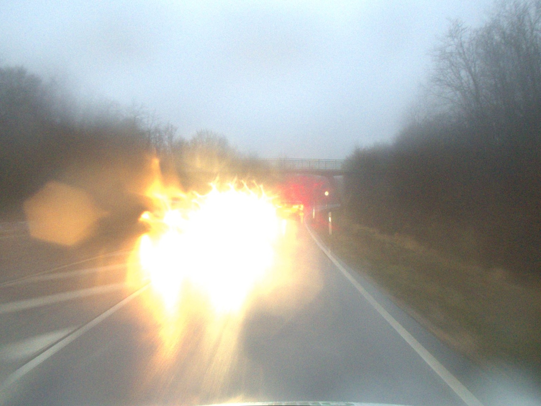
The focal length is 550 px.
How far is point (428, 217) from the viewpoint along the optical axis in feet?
84.4

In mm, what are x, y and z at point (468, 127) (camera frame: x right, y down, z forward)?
(12512, -4519, 34172)

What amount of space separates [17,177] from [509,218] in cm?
2556

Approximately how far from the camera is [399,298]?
920 centimetres

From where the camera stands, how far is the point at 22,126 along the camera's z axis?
31232mm

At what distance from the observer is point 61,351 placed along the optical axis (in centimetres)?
571

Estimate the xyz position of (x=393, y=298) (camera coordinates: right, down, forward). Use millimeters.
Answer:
(2064, 1519, 9121)

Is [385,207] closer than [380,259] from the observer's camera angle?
No

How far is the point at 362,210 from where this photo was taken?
4476 cm

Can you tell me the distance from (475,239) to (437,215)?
353 centimetres

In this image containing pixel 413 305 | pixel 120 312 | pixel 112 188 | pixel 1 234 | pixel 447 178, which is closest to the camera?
pixel 120 312

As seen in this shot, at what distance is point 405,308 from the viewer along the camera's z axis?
837 cm

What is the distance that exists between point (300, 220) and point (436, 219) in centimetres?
1484

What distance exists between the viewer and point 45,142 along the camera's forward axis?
121ft

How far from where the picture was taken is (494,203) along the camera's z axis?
20.5m

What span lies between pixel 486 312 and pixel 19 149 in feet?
97.8

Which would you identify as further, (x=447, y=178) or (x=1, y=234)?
(x=447, y=178)

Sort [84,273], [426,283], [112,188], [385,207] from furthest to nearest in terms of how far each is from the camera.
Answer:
[112,188], [385,207], [84,273], [426,283]

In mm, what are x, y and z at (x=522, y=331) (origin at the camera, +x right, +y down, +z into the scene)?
(3039, 1473, 6532)

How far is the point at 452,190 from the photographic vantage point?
25.6 metres

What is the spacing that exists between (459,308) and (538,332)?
6.06 feet

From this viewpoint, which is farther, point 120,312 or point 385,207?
point 385,207

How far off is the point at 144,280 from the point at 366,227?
2268 cm
